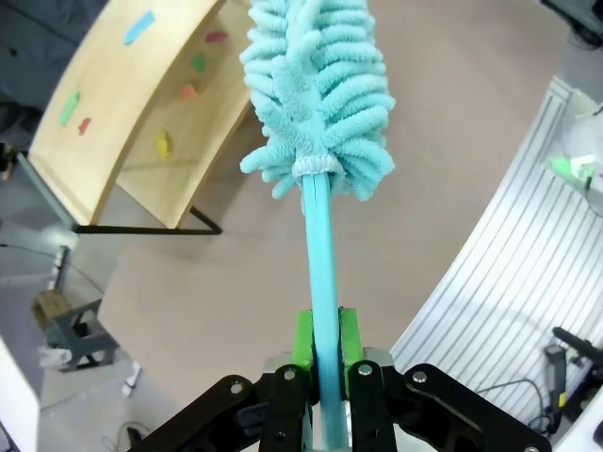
Seen from the camera, the spot at x=185, y=91 lies at a depth of 51.1 cm.
From the look of it, the spot at x=251, y=369 is 65.1 cm from the camera.
The distance from the camera to the spot at x=594, y=194 minus the distance to the spot at x=236, y=74 comes out to 9.5 cm.
